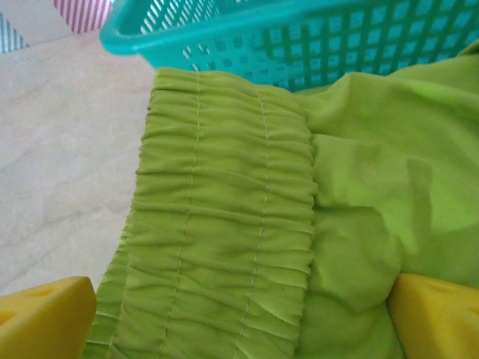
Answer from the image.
Straight-line range from the fingertips to the basket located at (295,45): 0.130 m.
To bring the tool in line with the green cloth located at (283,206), nudge it right.
To be level with the green cloth, the gripper must still advance 0.008 m.
